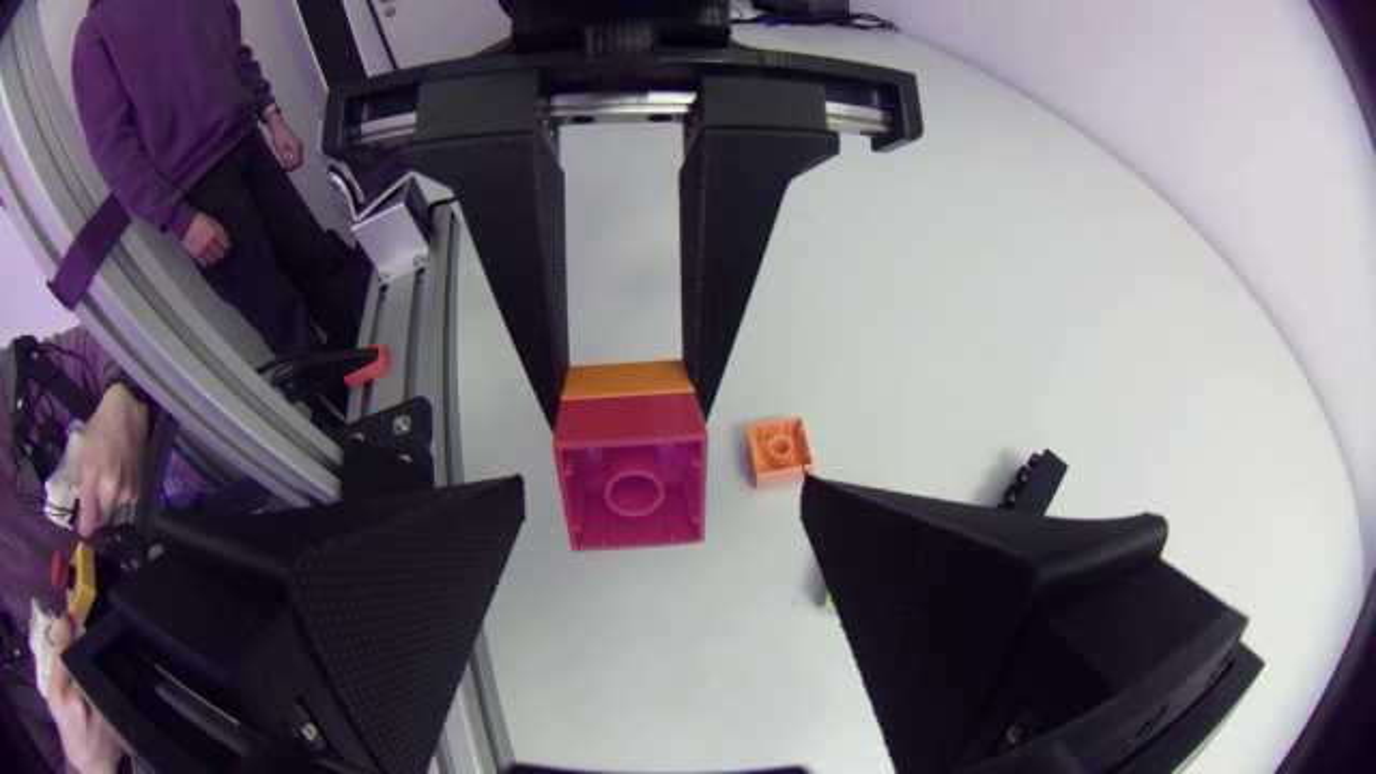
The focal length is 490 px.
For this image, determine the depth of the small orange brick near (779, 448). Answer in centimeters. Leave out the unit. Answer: 26.3
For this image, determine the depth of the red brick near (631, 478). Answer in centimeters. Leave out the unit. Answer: 12.6
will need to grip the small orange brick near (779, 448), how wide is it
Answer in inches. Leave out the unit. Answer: 1.3
